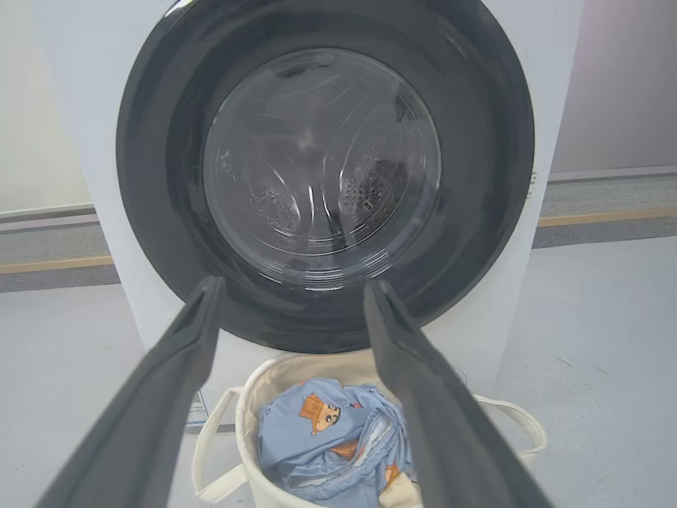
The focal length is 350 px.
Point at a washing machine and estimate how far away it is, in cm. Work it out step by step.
Location: (316, 134)
Edge pixels: (94, 204), (540, 204)
Span in the image = 540 - 94 = 446 px
Real span ≈ 59.0 cm
Depth = focal length · real span / span in the image = 350 · 59.0 / 446 = 46.3 cm
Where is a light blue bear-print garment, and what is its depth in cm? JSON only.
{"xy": [325, 416], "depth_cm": 44.4}
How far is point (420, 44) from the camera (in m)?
0.35
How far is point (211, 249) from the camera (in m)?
0.47
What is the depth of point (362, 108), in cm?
42.4
